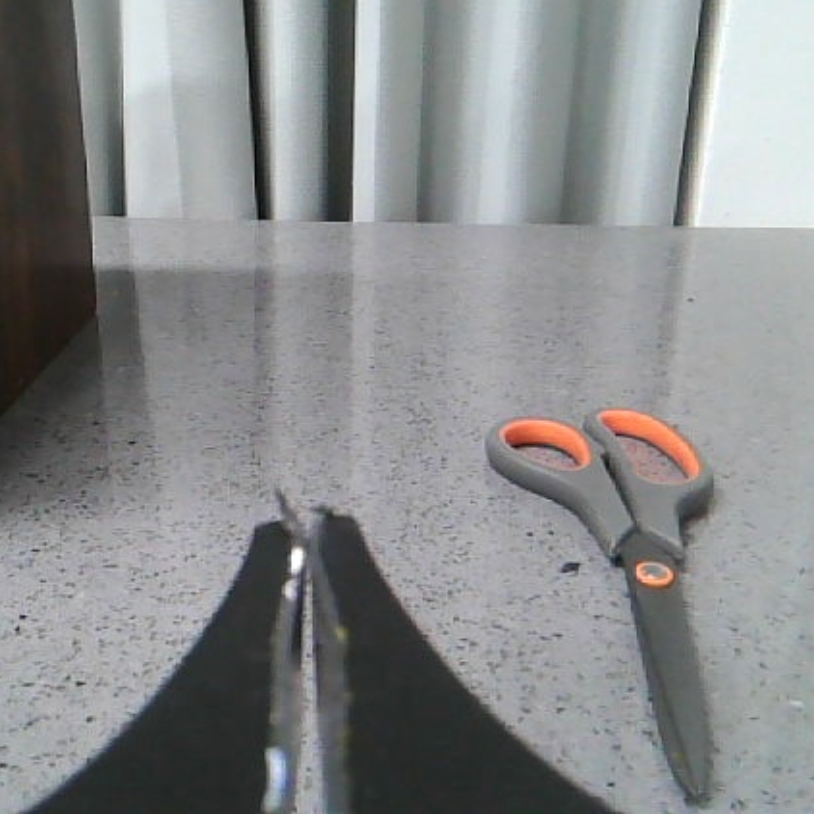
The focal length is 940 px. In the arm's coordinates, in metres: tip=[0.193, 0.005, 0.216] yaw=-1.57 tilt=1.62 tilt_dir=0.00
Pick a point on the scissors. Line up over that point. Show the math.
Scissors: pixel (633, 514)
Where the gripper would land: below the picture
Offset right in the picture ≈ 0.108 m
Offset up in the picture ≈ 0.179 m
Picture right, in the arm's axes = (cos(yaw), sin(yaw)) = (cos(-1.57), sin(-1.57)) = (0.001, -1.000)
Picture up, in the arm's axes = (-sin(yaw), cos(yaw)) = (1.000, 0.001)
Move = offset right · picture right + offset up · picture up = 0.108 · (0.001, -1.000) + 0.179 · (1.000, 0.001) = (0.179, -0.108) m
Target = tip + move = (0.193, 0.005) + (0.179, -0.108) = (0.372, -0.103) m
Distance to move = √(0.179² + (-0.108)²) = 0.209 m
Lined up before the move (within 0.02 m)? 0.209 ≥ 0.02, so no
